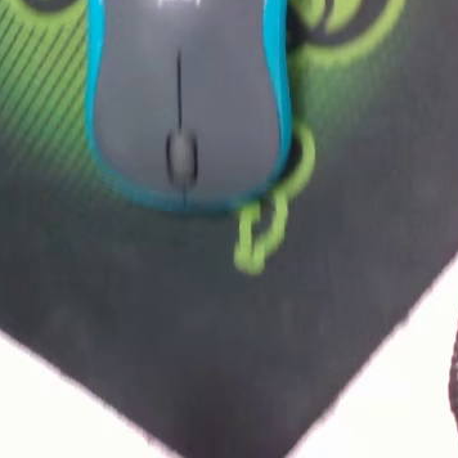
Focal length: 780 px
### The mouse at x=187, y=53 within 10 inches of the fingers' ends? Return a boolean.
True

